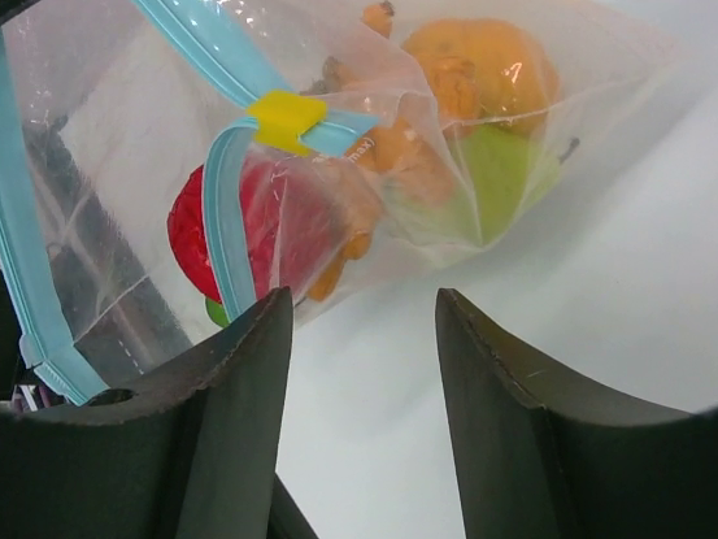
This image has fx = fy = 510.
Query: What distance separates the surface at (360,504) from the camera in centimetres? Roughly is fine.
Result: 32 cm
Query: Between the surface at (656,356) and the surface at (696,168), how far is it in centimetres? Roughly is fine.
Result: 11 cm
Query: Please give distance of the surface at (579,165) from the surface at (627,60). Use centimetres. Roughly is fine.
Result: 7 cm
Query: Estimate the camera's range to the surface at (579,165). Use centimetres. Roughly is fine.
Result: 31 cm
Query: Less than 20 cm from the camera: is that where the surface at (447,522) is?
Result: No
Query: Measure the straight-line distance from the surface at (360,504) to the surface at (447,522). Use centimetres. Roughly is fine.
Result: 6 cm
Query: What's the z-distance of the surface at (696,168) from the camera in centimetres? Roughly is fine.
Result: 28 cm
